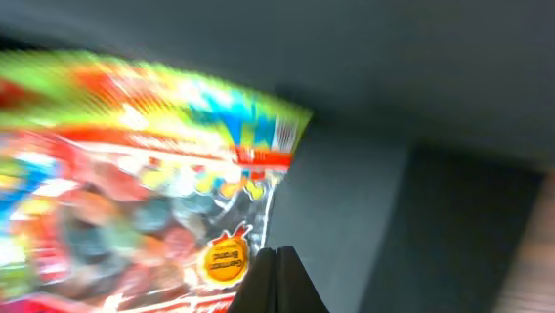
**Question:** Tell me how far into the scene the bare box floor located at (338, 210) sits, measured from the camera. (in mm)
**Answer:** 162 mm

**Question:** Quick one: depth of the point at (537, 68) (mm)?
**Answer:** 158 mm

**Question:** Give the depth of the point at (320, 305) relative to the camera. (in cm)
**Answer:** 6.1 cm

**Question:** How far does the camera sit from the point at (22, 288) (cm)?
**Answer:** 12.8 cm

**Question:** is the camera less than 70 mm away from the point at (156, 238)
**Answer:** no

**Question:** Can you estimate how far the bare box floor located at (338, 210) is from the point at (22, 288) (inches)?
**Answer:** 5.6 in

